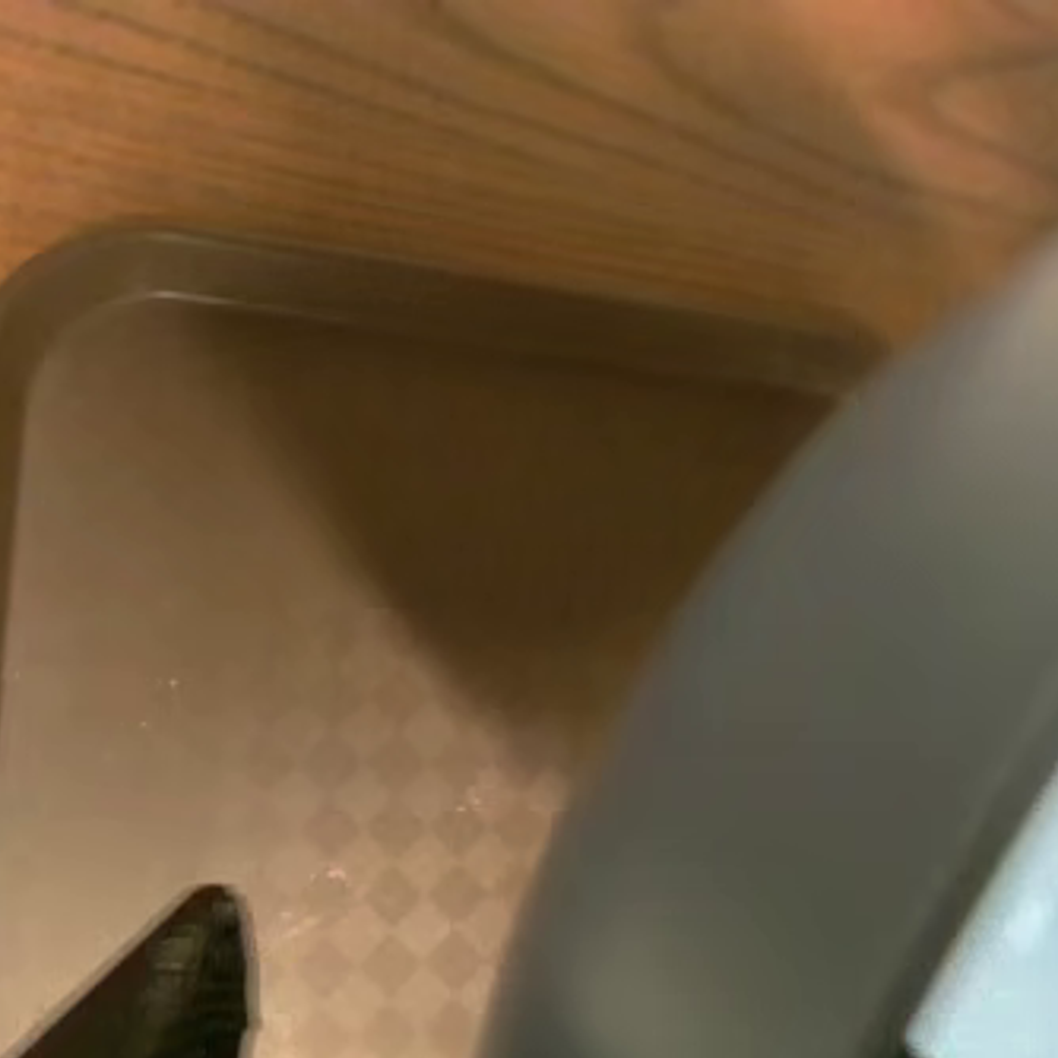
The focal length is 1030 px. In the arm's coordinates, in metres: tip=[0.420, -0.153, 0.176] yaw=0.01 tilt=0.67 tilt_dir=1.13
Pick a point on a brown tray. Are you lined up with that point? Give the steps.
Brown tray: pixel (356, 486)
Where the gripper would land if it went straight down: (221, 791)
Offset right in the image ≈ 0.033 m
Offset up in the image ≈ 0.082 m
Image right, in the arm's axes = (cos(yaw), sin(yaw)) = (cos(0.01), sin(0.01)) = (1.000, 0.010)
Image up, in the arm's axes = (-sin(yaw), cos(yaw)) = (-0.010, 1.000)
Move = offset right × image right + offset up × image up = 0.033 × (1.000, 0.010) + 0.082 × (-0.010, 1.000) = (0.032, 0.082) m
New position = tip + move = (0.420, -0.153) + (0.032, 0.082) = (0.452, -0.071) m
Length of the move = √(0.032² + 0.082²) = 0.088 m
Lined up (within 0.02 m)? 0.088 ≥ 0.02, so no
